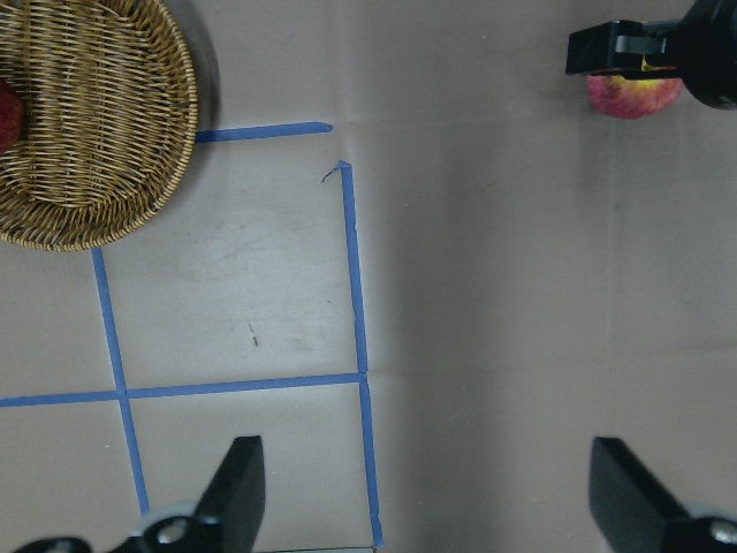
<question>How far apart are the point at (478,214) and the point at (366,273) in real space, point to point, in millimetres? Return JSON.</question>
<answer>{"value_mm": 115}</answer>
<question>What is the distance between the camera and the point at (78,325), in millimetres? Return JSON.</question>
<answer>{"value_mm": 503}</answer>
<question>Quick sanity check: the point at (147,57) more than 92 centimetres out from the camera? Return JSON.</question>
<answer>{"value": false}</answer>
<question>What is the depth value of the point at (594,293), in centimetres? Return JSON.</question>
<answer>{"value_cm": 49.9}</answer>
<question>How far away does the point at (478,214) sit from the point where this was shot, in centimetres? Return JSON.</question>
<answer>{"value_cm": 48.4}</answer>
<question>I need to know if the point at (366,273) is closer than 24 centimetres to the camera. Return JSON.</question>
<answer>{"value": false}</answer>
